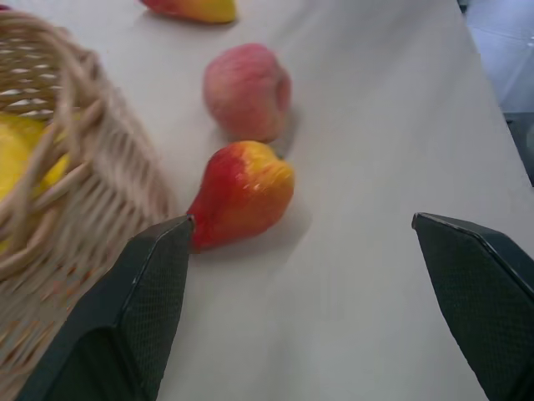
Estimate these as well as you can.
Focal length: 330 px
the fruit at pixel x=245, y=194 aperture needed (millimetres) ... 61
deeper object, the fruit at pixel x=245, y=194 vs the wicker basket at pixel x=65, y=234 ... fruit
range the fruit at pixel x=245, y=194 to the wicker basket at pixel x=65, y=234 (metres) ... 0.09
